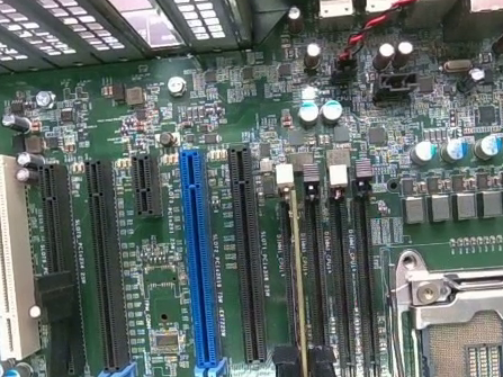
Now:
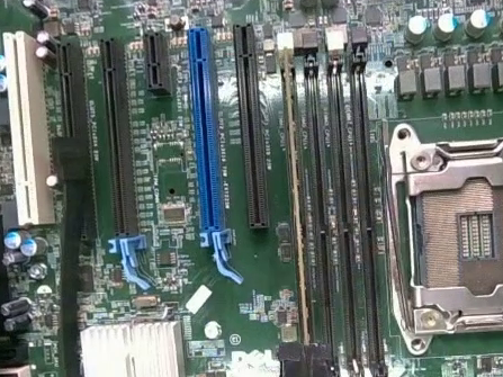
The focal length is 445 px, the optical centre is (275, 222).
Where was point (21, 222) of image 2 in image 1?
[4, 356]
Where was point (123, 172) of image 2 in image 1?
[111, 298]
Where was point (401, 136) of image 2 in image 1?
[406, 261]
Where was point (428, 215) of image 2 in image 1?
[434, 347]
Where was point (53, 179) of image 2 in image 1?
[37, 310]
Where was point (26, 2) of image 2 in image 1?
[5, 122]
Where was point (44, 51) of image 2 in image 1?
[25, 173]
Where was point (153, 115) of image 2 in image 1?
[143, 237]
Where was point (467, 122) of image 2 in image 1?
[476, 248]
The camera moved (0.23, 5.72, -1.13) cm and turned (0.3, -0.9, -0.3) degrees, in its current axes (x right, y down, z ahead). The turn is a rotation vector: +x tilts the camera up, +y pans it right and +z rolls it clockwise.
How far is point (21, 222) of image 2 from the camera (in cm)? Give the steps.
Same point in image 1: (4, 356)
Lens distortion: small
Corrected for the turn = (4, 356) rotated by (-0.3, 0.9, 0.3) degrees = (12, 356)
Disparity in y = 356 − 222 = 134 px
Pixels from centre = 356 − 222 = 134 px
Depth = (focal length × move down − pixels from centre × move ahead) / disparity = (445 × 5.72 − 134 × (-1.13)) / 134 = (2545.4 − (-151.42)) / 134 = 2696.82 / 134 = 20.1 cm
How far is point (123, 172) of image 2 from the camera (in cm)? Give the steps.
Same point in image 1: (111, 298)
Lens distortion: small
Corrected for the turn = (111, 298) rotated by (-0.3, 0.9, 0.3) degrees = (118, 299)
Disparity in y = 299 − 172 = 127 px
Pixels from centre = 299 − 222 = 77 px
Depth = (focal length × move down − pixels from centre × move ahead) / disparity = (445 × 5.72 − 77 × (-1.13)) / 127 = (2545.4 − (-87.01)) / 127 = 2632.41 / 127 = 20.7 cm
